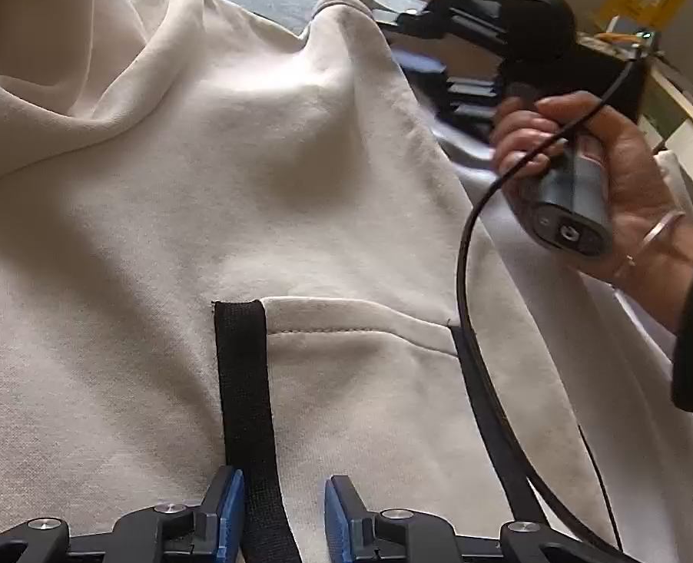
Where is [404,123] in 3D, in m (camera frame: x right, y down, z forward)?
(0.032, -0.084, 0.301)

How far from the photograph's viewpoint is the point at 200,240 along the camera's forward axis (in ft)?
0.626

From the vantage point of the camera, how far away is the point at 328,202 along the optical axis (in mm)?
242

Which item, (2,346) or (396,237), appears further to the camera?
(396,237)

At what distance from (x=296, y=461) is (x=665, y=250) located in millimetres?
207

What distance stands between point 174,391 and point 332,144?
0.147 meters

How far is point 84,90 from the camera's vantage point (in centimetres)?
19.6

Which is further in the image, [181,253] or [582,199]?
[582,199]

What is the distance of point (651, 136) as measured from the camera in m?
1.242

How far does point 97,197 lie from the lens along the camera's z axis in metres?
0.174

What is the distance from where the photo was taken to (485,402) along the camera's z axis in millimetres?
220

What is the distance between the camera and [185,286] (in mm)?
175

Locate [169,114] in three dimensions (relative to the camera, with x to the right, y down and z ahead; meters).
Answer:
(-0.069, -0.068, 0.217)

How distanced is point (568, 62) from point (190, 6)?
203 millimetres

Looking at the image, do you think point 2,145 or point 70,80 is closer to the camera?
point 2,145

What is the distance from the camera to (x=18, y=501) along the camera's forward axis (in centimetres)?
11.0

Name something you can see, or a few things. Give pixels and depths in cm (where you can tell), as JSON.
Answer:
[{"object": "black cable", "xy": [462, 278]}, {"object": "cream hoodie", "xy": [143, 216], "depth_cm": 18.2}]

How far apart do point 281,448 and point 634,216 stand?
0.688ft
